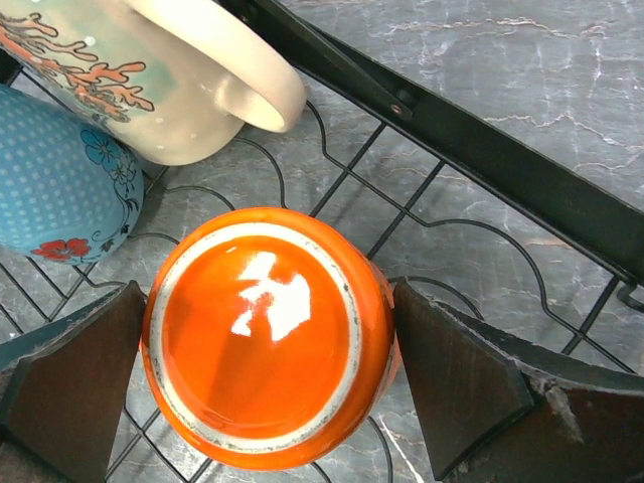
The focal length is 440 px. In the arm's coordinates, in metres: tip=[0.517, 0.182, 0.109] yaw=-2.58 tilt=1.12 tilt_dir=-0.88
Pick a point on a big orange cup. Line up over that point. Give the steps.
Big orange cup: pixel (270, 349)
Where the gripper would land: (267, 291)
Offset right in the picture ~ 0.005 m
Offset up in the picture ~ -0.020 m
Picture right, in the arm's axes = (cos(yaw), sin(yaw)) = (cos(-2.58), sin(-2.58)) = (-0.846, -0.533)
Picture up, in the arm's axes = (-sin(yaw), cos(yaw)) = (0.533, -0.846)
Move = offset right * picture right + offset up * picture up = 0.005 * (-0.846, -0.533) + (-0.020) * (0.533, -0.846) = (-0.015, 0.014) m
Target = tip + move = (0.517, 0.182) + (-0.015, 0.014) = (0.502, 0.196) m
Length of the move = sqrt((-0.015)**2 + 0.014**2) = 0.021 m
Lined up before moving (within 0.02 m)? 0.021 >= 0.02, so no
